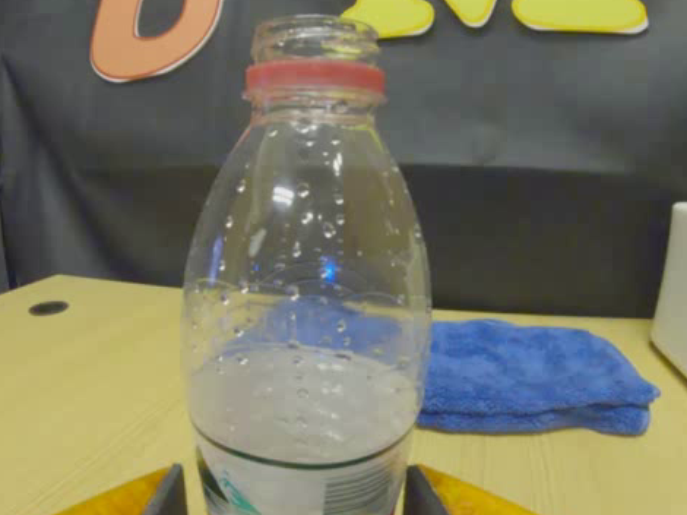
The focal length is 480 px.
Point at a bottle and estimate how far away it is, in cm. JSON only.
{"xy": [306, 315], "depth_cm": 10.2}
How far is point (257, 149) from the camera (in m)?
0.105
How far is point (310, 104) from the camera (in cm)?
10.2
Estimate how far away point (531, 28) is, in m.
0.392
